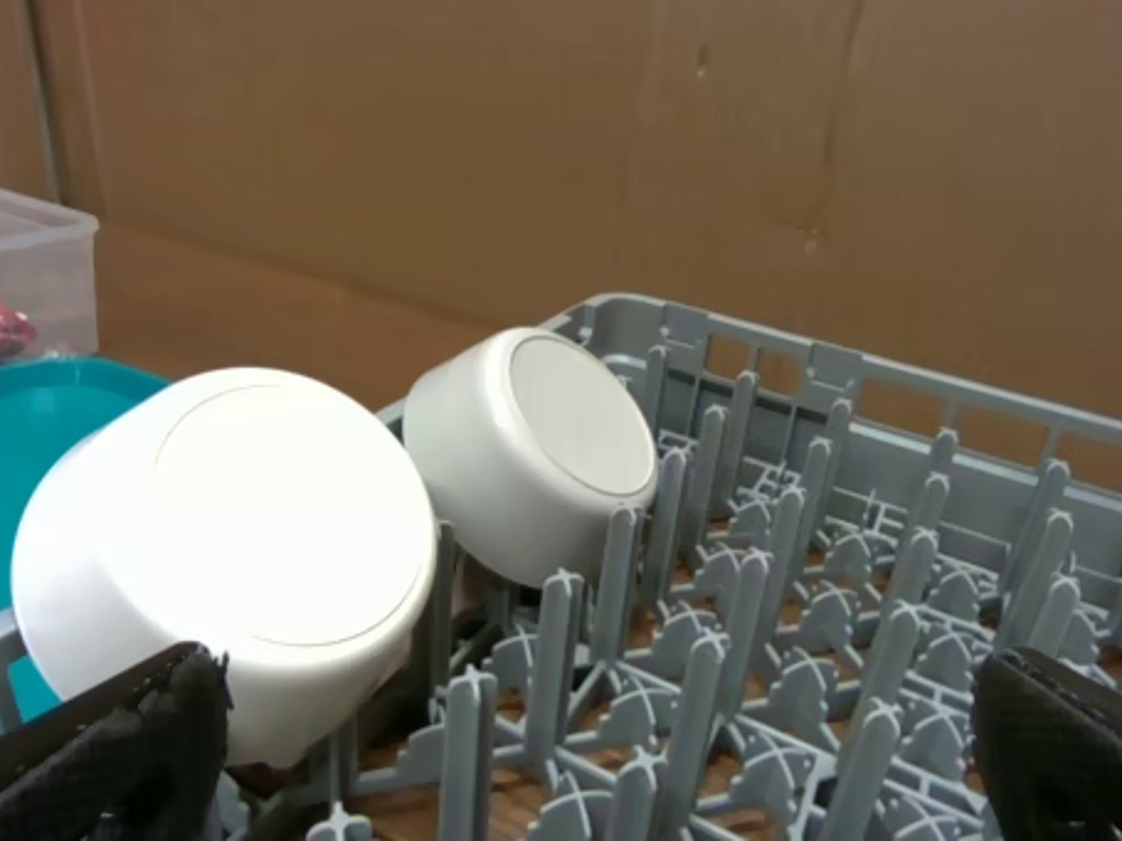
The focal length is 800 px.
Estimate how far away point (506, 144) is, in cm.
64.8
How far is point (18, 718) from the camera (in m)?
0.20
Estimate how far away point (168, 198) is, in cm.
84.6
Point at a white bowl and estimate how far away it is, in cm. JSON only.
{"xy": [230, 524], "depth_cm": 22.2}
